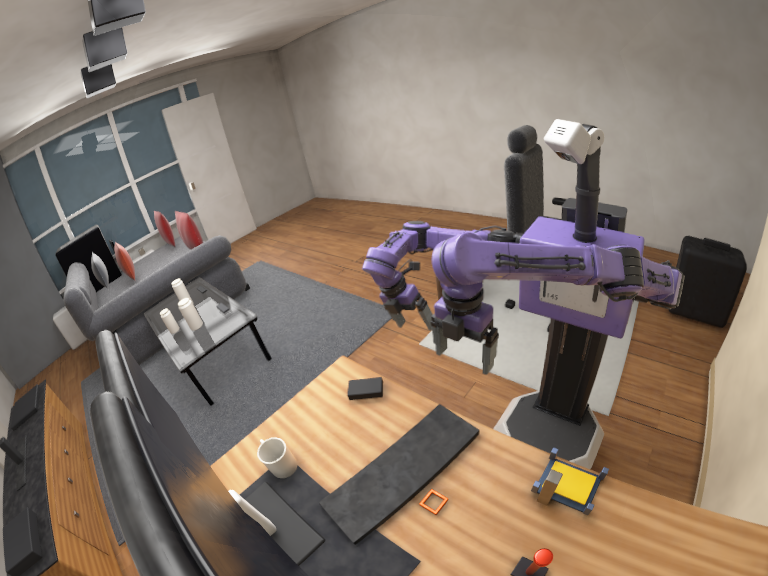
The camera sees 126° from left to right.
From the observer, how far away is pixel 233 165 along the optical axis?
4562 mm

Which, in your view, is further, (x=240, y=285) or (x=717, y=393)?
(x=240, y=285)

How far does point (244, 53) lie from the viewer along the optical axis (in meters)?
4.07

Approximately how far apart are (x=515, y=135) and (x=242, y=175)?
13.933ft

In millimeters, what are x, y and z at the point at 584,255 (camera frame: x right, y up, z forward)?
(331, 54, 509)

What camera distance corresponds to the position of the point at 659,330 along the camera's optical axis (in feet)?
6.15

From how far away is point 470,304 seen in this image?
21.31 inches

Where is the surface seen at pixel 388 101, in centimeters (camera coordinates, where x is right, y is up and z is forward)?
(5.6, 230.2, 388.7)

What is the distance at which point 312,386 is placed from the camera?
114.7cm

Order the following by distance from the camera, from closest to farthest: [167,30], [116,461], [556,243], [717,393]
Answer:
[116,461]
[556,243]
[717,393]
[167,30]

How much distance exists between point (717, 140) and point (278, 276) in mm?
4438

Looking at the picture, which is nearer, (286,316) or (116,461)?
(116,461)

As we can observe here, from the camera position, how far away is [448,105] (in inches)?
134.74

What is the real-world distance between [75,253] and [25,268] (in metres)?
0.85

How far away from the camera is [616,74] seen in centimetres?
212.5

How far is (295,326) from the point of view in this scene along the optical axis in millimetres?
2754

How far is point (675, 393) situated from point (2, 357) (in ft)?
21.61

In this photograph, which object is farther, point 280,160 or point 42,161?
point 280,160

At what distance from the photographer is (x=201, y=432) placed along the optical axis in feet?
6.35

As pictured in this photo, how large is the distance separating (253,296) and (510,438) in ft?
9.81

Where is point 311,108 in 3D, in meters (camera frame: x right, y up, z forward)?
(-1.114, 2.758, 4.798)

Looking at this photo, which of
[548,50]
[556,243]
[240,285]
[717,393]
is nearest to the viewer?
[556,243]

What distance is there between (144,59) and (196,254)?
86.31 inches
